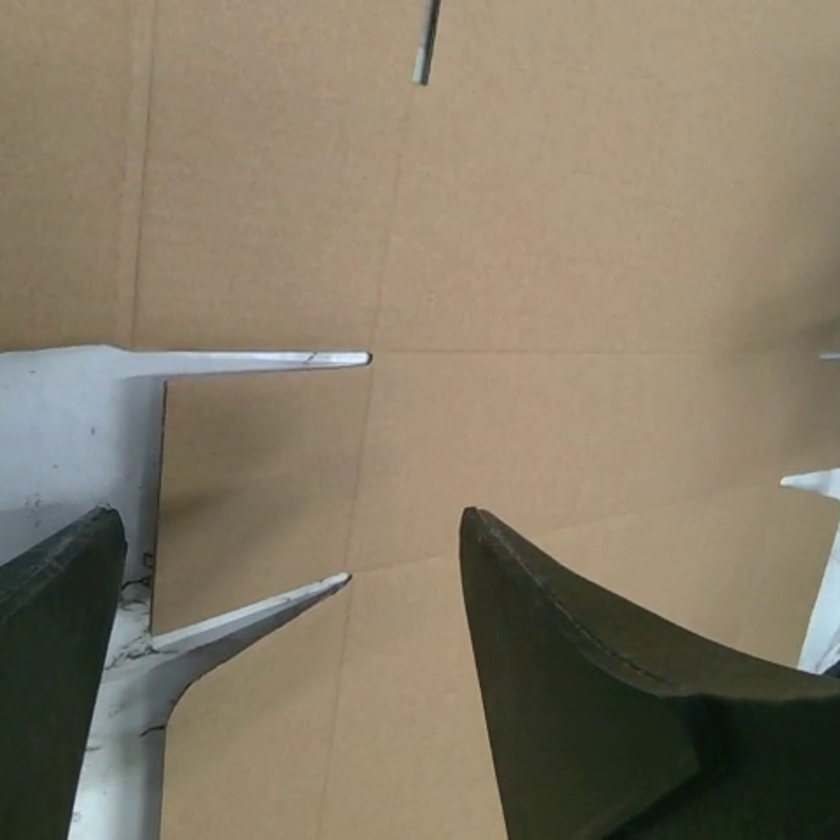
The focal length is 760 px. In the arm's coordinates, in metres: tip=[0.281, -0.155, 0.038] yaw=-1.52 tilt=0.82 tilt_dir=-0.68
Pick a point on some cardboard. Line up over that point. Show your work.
Cardboard: pixel (604, 223)
Going straight down, the gripper lands at: (227, 487)
Gap right in the image ~ 0.124 m
Gap up in the image ~ 0.055 m
Image right, in the arm's axes = (cos(yaw), sin(yaw)) = (cos(-1.52), sin(-1.52)) = (0.051, -0.999)
Image up, in the arm's axes = (-sin(yaw), cos(yaw)) = (0.999, 0.051)
Move = gap right * image right + gap up * image up = 0.124 * (0.051, -0.999) + 0.055 * (0.999, 0.051) = (0.061, -0.121) m
Target = tip + move = (0.281, -0.155) + (0.061, -0.121) = (0.342, -0.276) m
Length of the move = sqrt(0.061**2 + (-0.121)**2) = 0.136 m
Lined up to begin with (within 0.02 m)? 0.136 >= 0.02, so no
